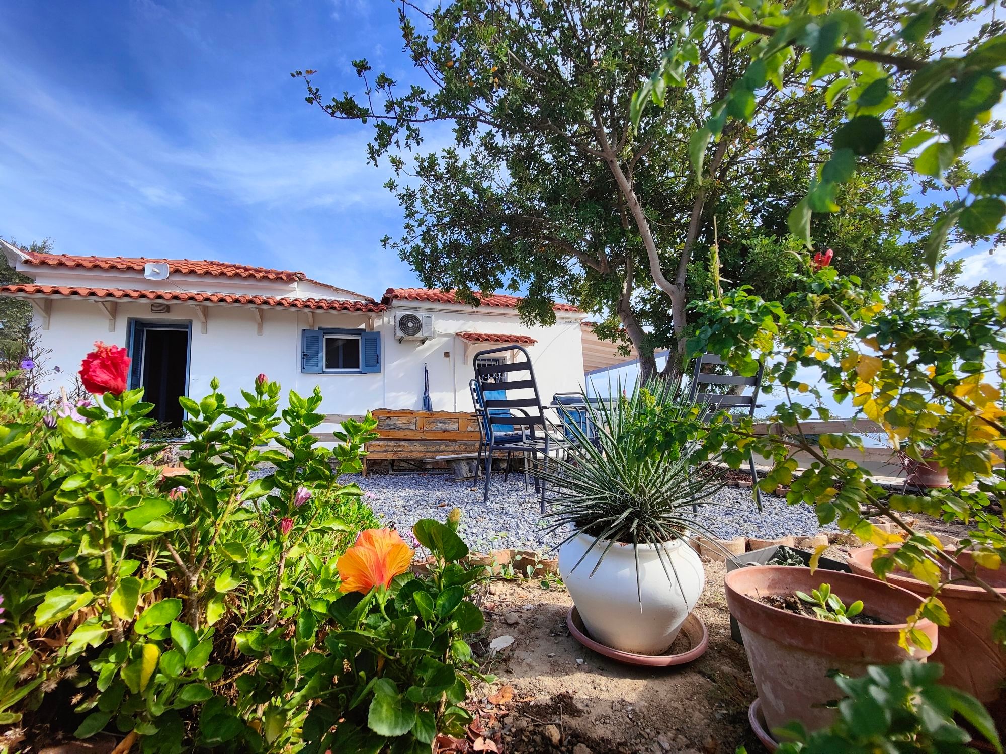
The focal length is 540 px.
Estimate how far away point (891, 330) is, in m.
0.87
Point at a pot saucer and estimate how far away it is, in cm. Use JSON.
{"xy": [646, 660], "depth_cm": 126.8}
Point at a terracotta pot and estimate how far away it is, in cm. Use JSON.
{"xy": [814, 641], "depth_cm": 100.7}
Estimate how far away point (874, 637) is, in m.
0.98
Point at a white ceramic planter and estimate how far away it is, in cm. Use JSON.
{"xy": [621, 597], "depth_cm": 126.5}
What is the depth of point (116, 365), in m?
0.85
